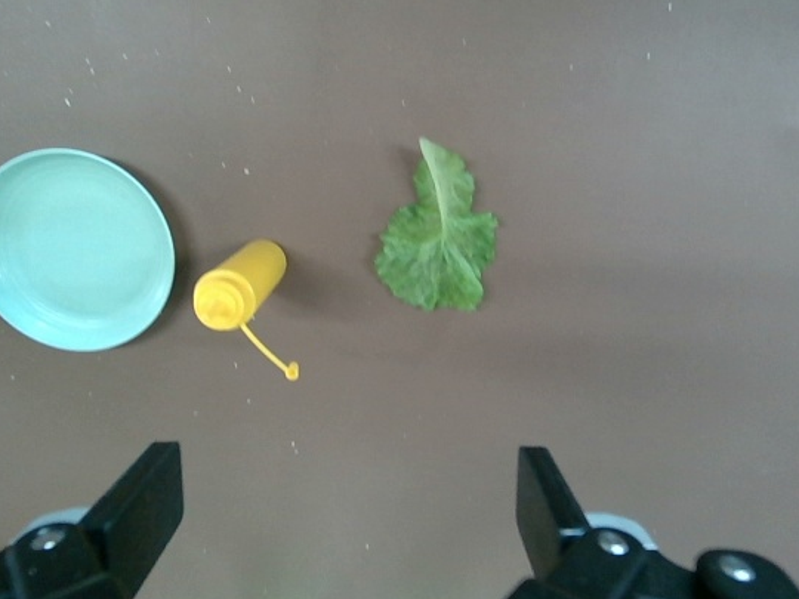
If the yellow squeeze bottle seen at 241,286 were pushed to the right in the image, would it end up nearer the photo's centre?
Yes

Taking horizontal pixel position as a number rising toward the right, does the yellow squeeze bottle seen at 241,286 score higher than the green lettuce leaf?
No

